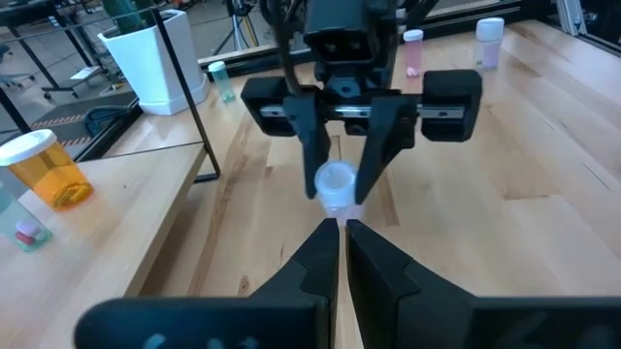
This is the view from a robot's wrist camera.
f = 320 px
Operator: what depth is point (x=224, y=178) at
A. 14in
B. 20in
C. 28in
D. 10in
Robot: A. 14in
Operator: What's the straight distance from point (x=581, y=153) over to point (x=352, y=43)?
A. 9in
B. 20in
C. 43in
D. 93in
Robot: A. 9in
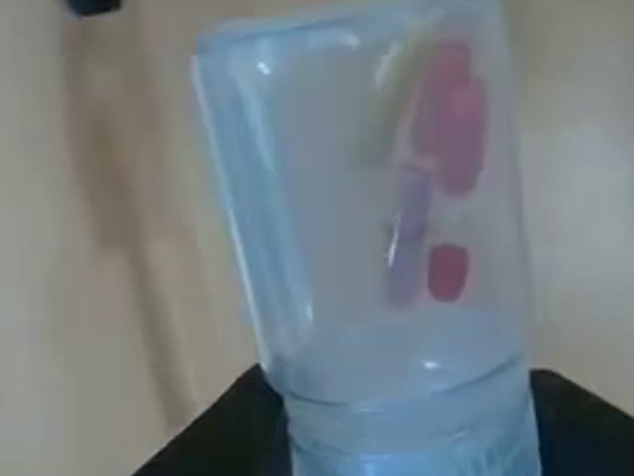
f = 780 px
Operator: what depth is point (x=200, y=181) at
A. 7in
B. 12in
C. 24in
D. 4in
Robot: A. 7in
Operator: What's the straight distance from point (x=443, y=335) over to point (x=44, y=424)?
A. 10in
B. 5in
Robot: B. 5in
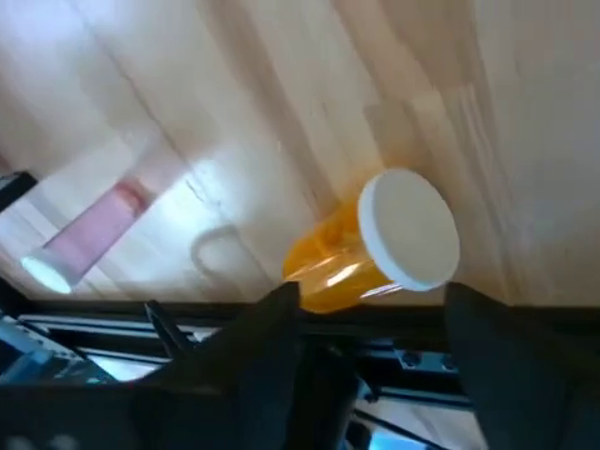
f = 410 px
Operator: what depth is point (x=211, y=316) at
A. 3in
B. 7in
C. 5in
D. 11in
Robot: D. 11in
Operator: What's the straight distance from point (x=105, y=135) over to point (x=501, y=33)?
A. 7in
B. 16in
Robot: A. 7in
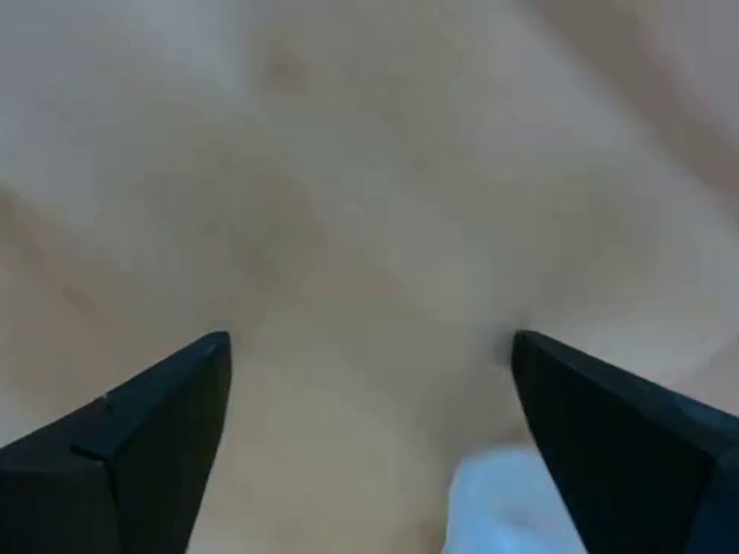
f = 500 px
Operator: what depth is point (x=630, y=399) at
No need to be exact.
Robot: 3in
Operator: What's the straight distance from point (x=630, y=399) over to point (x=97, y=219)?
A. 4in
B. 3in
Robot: A. 4in
